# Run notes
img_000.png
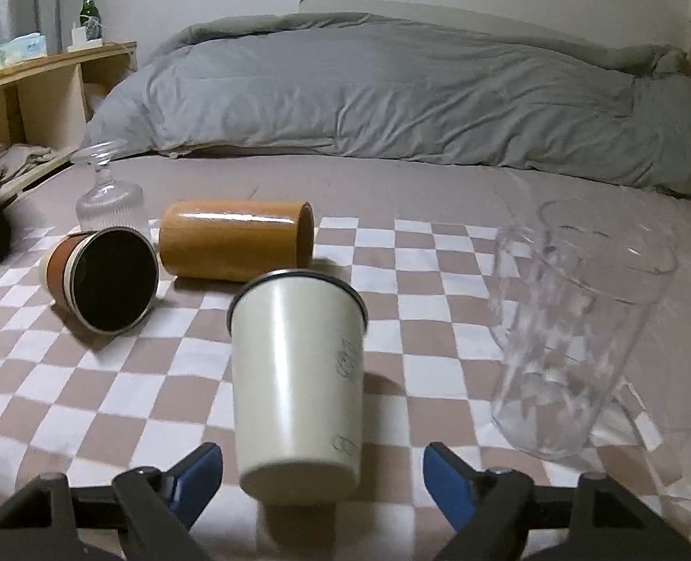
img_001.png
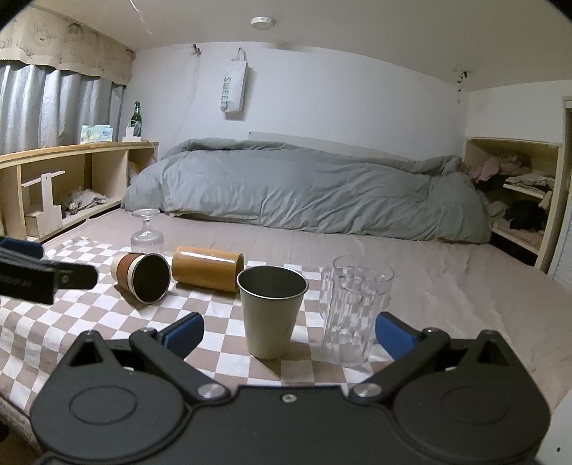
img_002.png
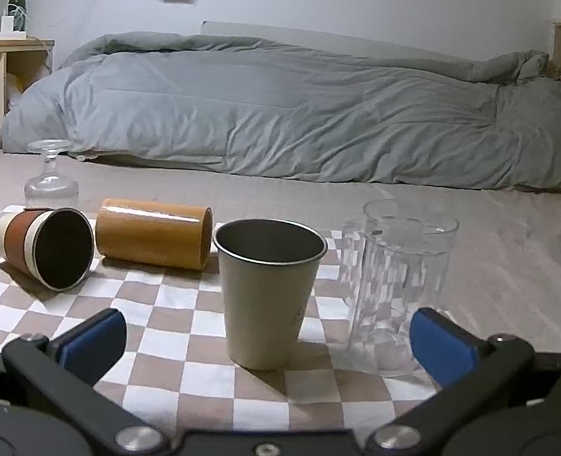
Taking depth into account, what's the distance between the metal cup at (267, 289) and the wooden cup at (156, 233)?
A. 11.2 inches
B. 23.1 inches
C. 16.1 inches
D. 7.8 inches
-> D
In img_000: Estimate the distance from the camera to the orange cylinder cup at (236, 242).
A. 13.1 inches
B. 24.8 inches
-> A
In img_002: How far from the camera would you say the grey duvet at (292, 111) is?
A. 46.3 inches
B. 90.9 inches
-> A
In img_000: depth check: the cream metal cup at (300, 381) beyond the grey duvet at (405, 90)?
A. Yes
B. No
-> B
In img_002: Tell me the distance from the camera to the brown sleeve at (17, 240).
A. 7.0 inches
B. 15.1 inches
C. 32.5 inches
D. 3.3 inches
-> B
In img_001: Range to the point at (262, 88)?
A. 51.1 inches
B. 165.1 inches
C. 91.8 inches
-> A
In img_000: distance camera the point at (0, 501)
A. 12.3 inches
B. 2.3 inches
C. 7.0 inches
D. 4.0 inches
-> C
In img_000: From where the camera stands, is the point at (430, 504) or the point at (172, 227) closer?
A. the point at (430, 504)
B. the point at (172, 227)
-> A
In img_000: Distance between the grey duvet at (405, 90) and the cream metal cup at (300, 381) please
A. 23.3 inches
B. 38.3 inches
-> B
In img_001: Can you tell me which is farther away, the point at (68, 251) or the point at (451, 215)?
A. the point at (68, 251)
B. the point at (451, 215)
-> B
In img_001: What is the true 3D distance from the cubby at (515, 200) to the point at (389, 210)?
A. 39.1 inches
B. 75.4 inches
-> A
